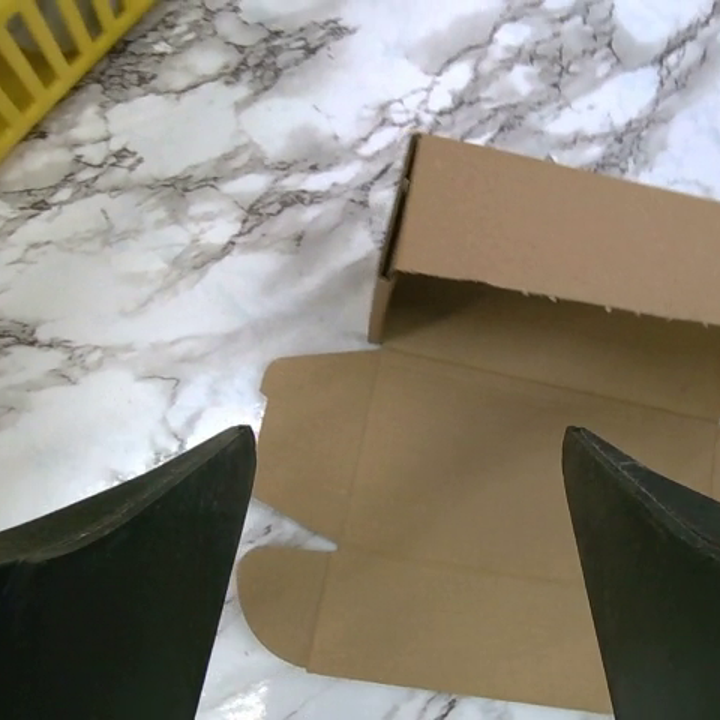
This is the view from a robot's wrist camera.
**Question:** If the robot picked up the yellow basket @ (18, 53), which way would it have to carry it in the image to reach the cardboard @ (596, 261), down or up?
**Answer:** Down

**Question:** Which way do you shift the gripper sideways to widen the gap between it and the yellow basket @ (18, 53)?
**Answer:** Right

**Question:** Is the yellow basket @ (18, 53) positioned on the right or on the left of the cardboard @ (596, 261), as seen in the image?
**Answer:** Left

